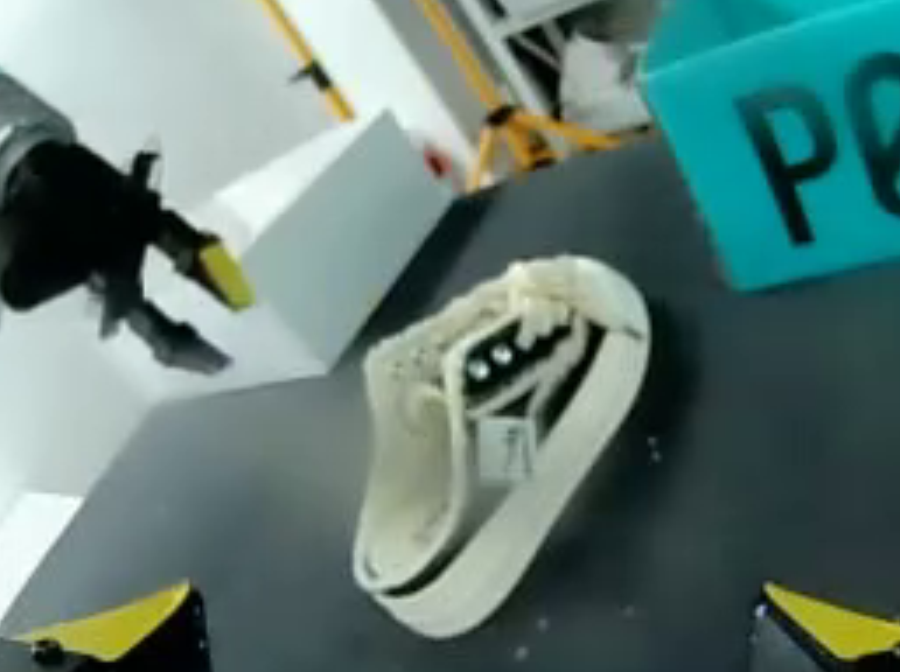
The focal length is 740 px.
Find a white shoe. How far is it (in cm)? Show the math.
Position in the image: (499, 397)
Endpoints: (370, 358), (573, 488)
Apparent size = √((573 - 370)² + (488 - 358)²) = 241 px
True size ≈ 13.4 cm
Depth = focal length · true size / apparent size = 740 · 13.4 / 241 = 41.1 cm
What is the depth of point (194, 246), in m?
0.396
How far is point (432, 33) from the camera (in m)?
2.423
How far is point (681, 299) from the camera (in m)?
0.478
